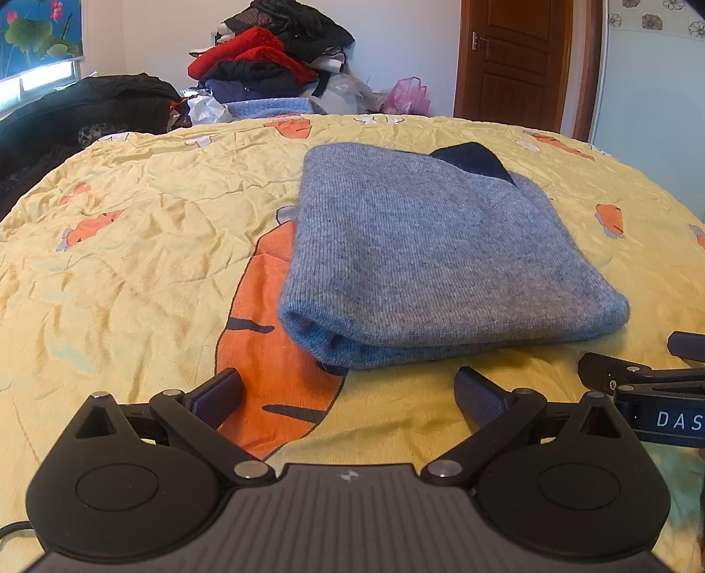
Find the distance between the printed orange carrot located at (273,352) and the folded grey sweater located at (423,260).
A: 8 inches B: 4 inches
B
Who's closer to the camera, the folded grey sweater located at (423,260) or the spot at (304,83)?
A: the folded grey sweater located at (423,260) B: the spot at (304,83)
A
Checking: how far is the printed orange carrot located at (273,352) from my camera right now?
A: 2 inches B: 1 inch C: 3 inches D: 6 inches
D
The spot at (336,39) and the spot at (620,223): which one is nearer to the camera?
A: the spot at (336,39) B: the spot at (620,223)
B
